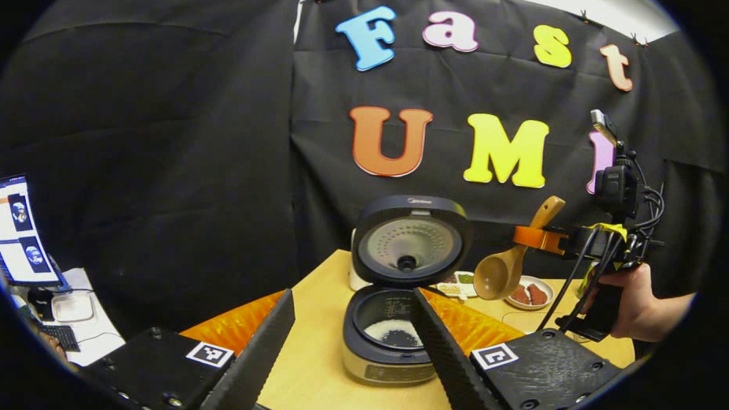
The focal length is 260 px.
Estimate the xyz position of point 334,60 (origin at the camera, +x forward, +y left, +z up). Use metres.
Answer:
(0.917, 0.131, 0.708)

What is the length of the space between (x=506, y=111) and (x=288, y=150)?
90.3 centimetres

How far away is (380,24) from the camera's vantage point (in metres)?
0.81

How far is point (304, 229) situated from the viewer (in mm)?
1096

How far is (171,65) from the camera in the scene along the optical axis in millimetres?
479

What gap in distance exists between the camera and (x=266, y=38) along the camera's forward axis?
73.9 cm

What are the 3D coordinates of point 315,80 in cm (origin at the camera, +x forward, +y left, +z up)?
(93.2, 20.9, 59.9)

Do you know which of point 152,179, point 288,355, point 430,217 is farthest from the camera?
point 152,179

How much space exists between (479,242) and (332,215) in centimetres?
61.9

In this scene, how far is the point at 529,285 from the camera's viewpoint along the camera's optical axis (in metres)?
0.70

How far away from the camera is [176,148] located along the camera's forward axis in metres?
0.60

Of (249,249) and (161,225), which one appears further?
(249,249)

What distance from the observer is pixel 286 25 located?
0.79 m

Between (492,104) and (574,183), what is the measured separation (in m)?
0.49

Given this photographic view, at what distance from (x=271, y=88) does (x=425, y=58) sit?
24.90 inches

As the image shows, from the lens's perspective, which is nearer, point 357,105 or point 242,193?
point 242,193

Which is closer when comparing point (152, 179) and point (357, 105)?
point (152, 179)

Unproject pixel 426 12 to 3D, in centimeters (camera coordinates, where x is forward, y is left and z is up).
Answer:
(74.8, -27.3, 93.0)

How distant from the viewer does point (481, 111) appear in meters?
0.82

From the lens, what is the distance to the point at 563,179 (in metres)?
0.76

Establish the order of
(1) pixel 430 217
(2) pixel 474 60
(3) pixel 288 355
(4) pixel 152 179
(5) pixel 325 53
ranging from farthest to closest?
(5) pixel 325 53
(2) pixel 474 60
(4) pixel 152 179
(3) pixel 288 355
(1) pixel 430 217

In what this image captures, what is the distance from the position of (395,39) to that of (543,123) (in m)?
0.72

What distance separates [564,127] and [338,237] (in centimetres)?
109.4
